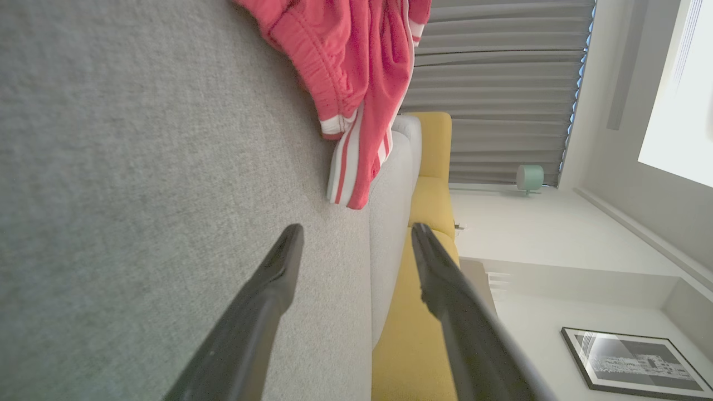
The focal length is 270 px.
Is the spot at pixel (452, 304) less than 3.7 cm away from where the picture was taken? no
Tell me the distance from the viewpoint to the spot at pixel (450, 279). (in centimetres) 8 cm
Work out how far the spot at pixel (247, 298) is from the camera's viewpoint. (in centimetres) 7 cm
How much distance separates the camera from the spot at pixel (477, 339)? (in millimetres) 63 mm
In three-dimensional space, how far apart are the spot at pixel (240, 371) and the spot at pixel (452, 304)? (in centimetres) 5 cm
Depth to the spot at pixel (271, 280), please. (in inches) 3 in
